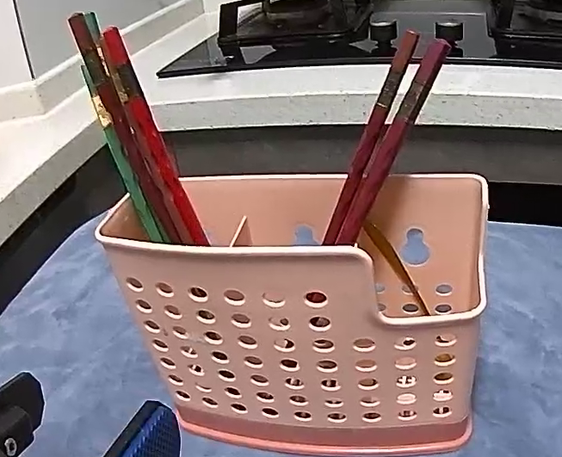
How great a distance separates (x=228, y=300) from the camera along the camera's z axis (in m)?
0.241

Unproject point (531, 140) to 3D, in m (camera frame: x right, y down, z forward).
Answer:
(0.285, -0.105, 0.562)

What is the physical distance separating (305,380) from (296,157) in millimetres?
440

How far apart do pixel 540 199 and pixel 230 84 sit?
425 millimetres

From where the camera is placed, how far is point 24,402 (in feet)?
0.501

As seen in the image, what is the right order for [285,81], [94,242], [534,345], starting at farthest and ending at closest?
[285,81], [94,242], [534,345]

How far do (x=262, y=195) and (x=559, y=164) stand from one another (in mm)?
445

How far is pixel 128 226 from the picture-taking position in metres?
0.278

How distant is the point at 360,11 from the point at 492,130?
1.412ft

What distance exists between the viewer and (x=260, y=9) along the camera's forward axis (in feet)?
2.998

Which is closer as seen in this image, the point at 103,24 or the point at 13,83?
the point at 13,83

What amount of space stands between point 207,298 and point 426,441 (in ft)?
0.485

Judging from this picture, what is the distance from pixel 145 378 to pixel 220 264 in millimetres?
179

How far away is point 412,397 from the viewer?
10.19 inches

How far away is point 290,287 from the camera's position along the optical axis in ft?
0.743

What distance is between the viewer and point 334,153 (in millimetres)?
647

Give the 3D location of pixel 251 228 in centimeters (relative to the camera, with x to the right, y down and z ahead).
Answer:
(-1.6, 0.0, 29.3)

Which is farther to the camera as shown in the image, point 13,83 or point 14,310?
point 13,83

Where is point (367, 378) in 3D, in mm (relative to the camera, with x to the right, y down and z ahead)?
(41, 73, 252)

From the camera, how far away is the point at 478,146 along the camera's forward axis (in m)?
0.588

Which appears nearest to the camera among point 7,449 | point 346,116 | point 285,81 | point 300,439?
point 7,449

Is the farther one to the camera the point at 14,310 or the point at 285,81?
the point at 285,81

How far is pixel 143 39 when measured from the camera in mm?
972
